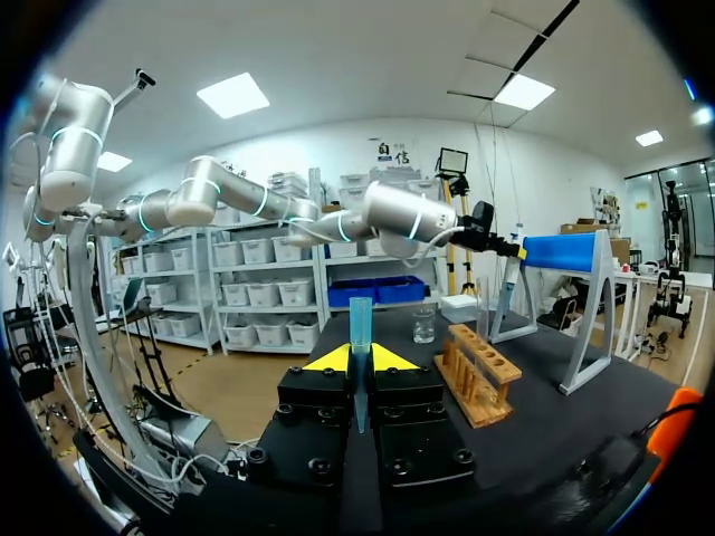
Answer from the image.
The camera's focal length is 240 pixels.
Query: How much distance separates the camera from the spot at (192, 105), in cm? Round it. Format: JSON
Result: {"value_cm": 155}
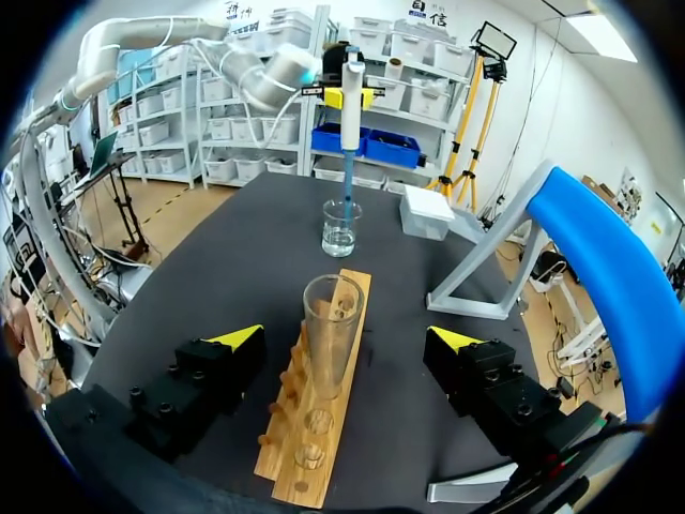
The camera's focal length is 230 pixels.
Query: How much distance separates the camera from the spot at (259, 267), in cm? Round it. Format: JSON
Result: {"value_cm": 35}
